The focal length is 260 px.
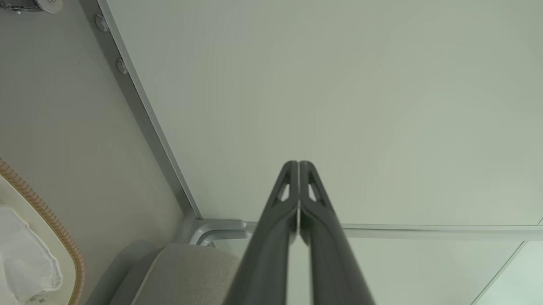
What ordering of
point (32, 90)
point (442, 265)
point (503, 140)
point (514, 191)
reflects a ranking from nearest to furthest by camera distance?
point (32, 90)
point (503, 140)
point (514, 191)
point (442, 265)

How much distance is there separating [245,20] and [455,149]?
58.0 centimetres

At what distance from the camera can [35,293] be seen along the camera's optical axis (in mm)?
369

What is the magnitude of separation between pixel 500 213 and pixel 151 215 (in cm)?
107.0

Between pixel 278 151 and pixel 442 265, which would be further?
pixel 442 265

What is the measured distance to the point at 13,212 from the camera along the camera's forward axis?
0.337m

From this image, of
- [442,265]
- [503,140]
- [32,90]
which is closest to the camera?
[32,90]

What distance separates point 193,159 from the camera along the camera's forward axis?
755mm

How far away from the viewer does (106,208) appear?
0.627m

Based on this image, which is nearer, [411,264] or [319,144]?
[319,144]

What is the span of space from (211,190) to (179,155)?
6.04 inches

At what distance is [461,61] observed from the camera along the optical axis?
47.4 centimetres

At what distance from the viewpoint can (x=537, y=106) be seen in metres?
0.495

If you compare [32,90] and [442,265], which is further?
[442,265]

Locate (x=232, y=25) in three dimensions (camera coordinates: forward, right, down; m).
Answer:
(0.518, -0.078, -0.258)

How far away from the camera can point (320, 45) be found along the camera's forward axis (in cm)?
51.3

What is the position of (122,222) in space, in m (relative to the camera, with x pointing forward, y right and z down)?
(0.676, -0.385, 0.182)

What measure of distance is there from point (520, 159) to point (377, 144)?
1.205ft

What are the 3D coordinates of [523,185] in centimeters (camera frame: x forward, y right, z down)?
(62.4, 69.7, 9.1)

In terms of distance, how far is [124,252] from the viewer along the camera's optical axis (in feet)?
2.225

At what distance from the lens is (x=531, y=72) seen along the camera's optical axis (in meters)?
0.458

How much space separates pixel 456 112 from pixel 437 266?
0.657 metres

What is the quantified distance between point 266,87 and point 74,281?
19.34 inches
